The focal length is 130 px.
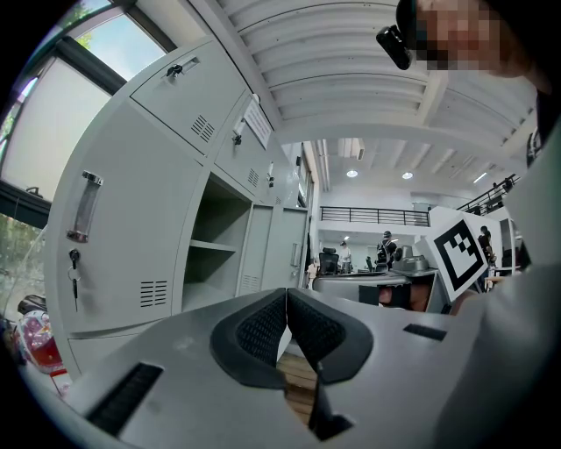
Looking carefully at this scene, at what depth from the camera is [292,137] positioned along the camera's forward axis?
5.243ft

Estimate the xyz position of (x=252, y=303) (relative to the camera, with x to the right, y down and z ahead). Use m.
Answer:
(-0.020, 0.052, 0.078)

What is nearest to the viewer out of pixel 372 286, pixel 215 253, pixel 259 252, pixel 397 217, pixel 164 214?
pixel 372 286

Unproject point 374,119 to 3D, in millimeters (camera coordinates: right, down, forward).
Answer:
(1068, -1217, 1118)

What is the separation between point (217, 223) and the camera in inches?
25.15

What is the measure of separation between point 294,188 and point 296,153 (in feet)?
6.42

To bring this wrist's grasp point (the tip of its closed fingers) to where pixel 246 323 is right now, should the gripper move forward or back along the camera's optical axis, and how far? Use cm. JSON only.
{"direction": "back", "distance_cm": 4.8}

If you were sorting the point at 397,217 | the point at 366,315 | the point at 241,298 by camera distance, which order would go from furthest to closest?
1. the point at 397,217
2. the point at 241,298
3. the point at 366,315

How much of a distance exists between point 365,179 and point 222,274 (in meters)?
7.07

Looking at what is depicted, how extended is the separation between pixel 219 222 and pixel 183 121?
0.47 meters

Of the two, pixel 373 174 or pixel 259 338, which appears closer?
pixel 259 338

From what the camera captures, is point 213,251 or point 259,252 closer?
point 259,252

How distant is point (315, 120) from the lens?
1413 millimetres

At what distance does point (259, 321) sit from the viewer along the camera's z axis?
71mm

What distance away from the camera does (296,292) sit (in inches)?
3.82

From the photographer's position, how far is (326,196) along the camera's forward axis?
6.43 meters

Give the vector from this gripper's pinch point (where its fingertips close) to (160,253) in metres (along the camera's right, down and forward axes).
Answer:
(-0.282, 0.012, 0.123)

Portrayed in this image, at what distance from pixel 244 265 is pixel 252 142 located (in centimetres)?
53.7

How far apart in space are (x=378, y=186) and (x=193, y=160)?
24.290 feet

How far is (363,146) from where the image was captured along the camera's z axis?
3.77 m

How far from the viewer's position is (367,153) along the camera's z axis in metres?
4.26

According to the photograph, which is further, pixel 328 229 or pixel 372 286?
pixel 328 229

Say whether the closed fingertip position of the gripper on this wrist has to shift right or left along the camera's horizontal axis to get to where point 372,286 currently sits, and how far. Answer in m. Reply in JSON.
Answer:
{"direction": "right", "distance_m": 0.080}

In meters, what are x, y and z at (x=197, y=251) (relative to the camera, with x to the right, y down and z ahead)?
(-0.466, 0.149, 0.648)

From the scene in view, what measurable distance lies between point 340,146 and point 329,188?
89.04 inches

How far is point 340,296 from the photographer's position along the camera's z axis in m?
0.12

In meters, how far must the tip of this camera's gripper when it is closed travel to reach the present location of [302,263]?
0.43
